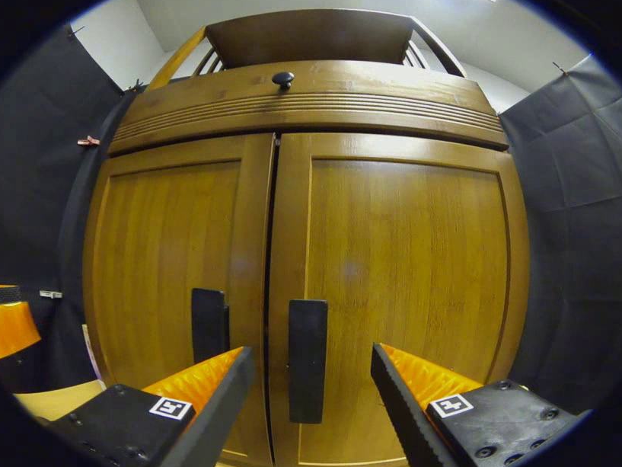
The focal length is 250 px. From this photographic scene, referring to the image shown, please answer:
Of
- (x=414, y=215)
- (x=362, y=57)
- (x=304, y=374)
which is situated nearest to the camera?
(x=304, y=374)

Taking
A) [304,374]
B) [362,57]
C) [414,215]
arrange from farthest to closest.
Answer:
[362,57]
[414,215]
[304,374]

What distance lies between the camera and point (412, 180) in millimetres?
211

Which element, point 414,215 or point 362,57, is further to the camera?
point 362,57

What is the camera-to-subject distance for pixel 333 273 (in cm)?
20.4

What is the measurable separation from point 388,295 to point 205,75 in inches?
16.09

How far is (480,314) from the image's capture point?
7.11 inches

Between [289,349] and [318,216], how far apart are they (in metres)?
0.129

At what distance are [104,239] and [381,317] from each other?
0.331 metres

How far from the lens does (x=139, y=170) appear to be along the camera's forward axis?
23.8 cm

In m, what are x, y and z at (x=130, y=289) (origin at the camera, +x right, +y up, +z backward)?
(-0.204, -0.071, -0.214)

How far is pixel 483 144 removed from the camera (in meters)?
0.215

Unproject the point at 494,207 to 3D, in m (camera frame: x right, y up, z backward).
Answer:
(0.188, 0.031, -0.197)

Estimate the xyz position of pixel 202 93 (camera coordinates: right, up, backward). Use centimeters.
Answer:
(-14.9, 22.0, -25.9)

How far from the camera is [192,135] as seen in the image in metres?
0.242

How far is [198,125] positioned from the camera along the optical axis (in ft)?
0.798

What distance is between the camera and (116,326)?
8.13 inches

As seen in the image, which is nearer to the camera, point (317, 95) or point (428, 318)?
point (428, 318)

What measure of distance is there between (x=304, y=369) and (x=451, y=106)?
355mm

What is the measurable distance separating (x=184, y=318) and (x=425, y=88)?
410 mm

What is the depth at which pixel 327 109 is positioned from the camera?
23.4 cm

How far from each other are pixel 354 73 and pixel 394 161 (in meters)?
0.161
